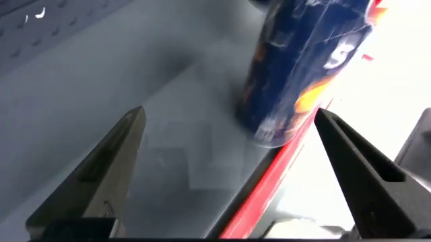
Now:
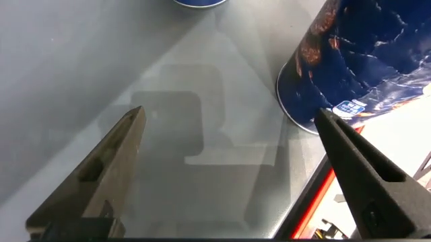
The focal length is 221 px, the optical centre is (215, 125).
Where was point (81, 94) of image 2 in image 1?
[121, 102]
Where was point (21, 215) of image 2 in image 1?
hidden
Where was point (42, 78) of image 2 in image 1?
[96, 92]
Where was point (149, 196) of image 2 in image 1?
[162, 162]
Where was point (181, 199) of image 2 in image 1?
[183, 164]
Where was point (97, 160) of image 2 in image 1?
on the gripper
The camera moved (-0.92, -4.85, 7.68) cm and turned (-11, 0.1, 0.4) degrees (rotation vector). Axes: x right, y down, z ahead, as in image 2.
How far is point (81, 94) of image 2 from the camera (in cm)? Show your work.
Match in image 1: (121, 102)
Lens distortion: small
With the camera's turn undone = (121, 102) rotated by (11, -0.1, -0.4) degrees = (117, 58)
Parallax in x = 117 - 81 = 36 px
Pixels from centre = 117 - 215 = -98 px
Depth = (focal length * move right - pixels from centre * move ahead) / parallax = (221 * (-0.92) - (-98) * 7.68) / 36 = (-203.32 - (-752.64)) / 36 = 549.32 / 36 = 15.3 cm
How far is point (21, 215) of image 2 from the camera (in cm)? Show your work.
Match in image 1: hidden, so can't triangulate
Depth by eye ~ 12.9 cm
